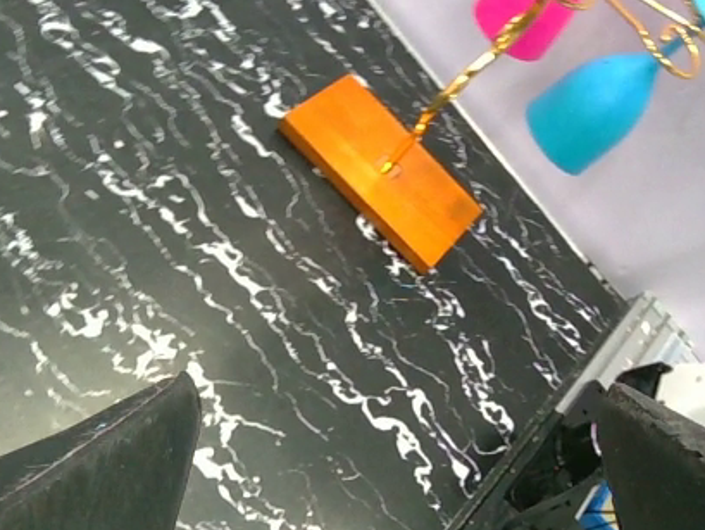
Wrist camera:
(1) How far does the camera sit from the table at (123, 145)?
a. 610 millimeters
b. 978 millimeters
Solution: a
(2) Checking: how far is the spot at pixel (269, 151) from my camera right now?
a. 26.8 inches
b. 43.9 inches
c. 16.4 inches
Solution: a
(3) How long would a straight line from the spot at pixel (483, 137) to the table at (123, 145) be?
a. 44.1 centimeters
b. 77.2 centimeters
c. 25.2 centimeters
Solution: a
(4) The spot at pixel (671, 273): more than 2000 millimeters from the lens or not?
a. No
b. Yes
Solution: a
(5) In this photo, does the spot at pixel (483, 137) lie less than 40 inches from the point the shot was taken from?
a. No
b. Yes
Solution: b
